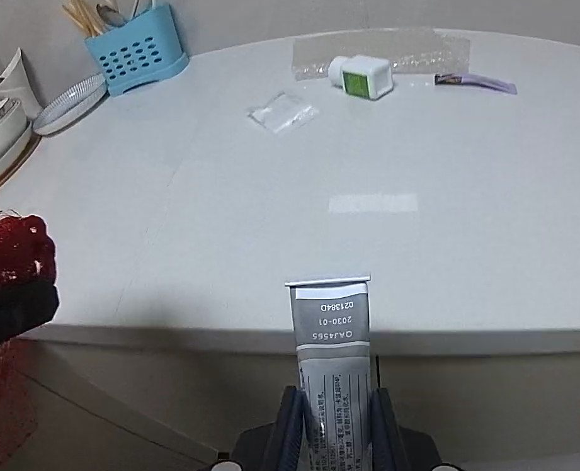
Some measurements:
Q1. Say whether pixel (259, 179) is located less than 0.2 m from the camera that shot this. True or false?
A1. False

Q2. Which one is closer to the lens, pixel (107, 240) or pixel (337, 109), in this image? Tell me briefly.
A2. Closer: pixel (107, 240)

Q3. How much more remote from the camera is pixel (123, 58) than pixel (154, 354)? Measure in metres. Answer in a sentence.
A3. It's 0.236 m farther away.

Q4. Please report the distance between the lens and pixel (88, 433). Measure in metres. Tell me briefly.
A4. Maybe 0.492 m.

